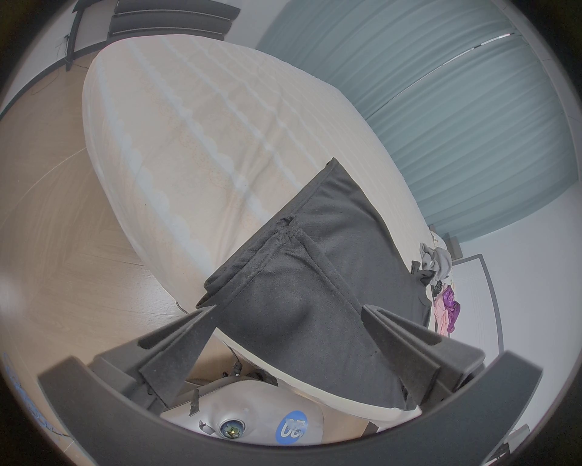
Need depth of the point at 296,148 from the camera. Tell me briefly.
I'd estimate 23.8 centimetres.

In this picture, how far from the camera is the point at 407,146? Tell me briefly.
The point at 407,146 sits about 114.2 centimetres away.

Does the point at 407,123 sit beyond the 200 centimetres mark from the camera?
No.

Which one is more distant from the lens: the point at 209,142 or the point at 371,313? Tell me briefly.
The farther one is the point at 209,142.

